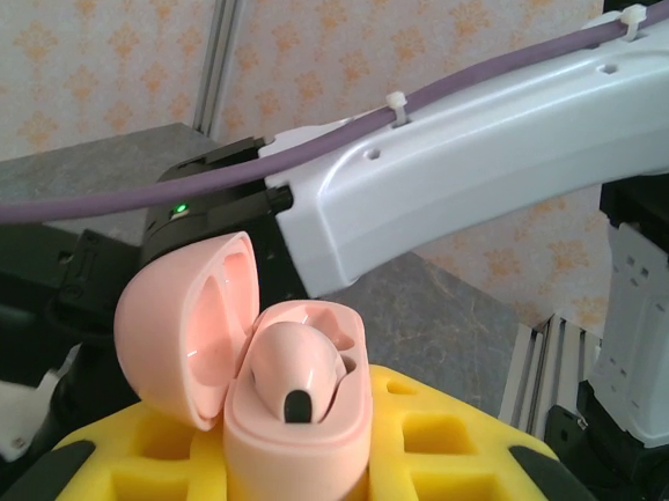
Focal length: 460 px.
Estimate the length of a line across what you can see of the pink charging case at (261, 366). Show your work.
True span: about 3.6 cm
Edge pixels: (122, 366), (368, 366)
Span in pixels = 368 - 122 = 246 px
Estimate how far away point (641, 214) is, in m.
0.241
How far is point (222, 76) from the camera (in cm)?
88.7
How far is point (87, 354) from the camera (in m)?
0.208
